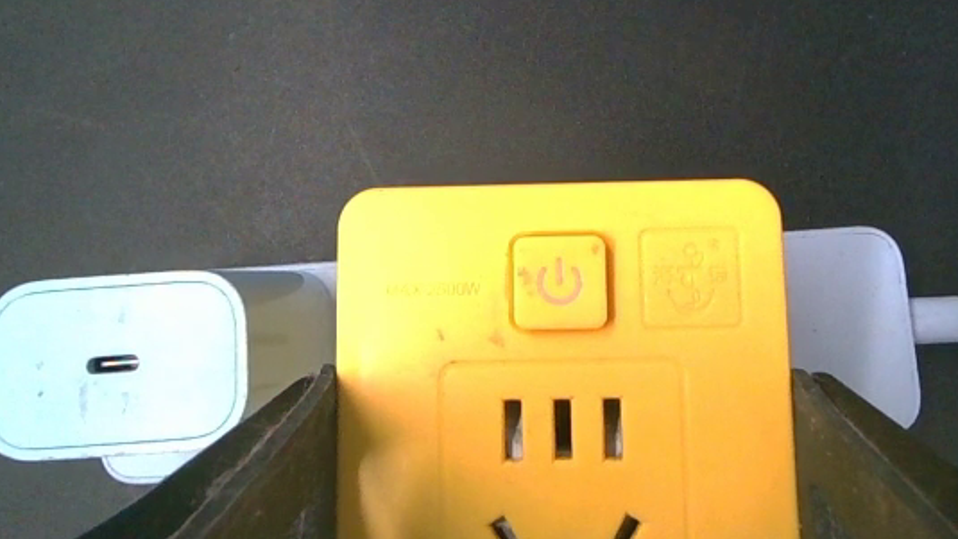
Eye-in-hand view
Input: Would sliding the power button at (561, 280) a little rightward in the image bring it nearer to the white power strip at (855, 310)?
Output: Yes
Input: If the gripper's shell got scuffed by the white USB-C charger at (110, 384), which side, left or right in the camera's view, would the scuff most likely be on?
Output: Left
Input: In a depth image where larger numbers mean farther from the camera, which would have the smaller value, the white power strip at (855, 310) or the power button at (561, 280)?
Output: The power button
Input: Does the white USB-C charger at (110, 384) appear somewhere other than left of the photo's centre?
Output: No
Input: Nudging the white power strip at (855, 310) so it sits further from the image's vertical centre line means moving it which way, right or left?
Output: Right
